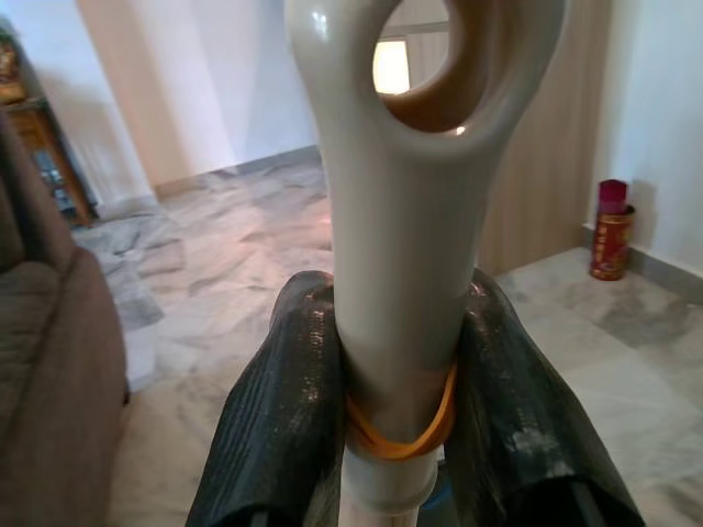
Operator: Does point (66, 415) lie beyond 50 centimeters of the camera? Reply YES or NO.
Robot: YES.
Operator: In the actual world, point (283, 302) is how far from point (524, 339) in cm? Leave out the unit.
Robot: 4.2
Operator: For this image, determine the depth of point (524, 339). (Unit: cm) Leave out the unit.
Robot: 6.8
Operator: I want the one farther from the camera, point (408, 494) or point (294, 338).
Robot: point (408, 494)
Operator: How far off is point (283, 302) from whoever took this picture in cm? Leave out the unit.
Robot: 8.3
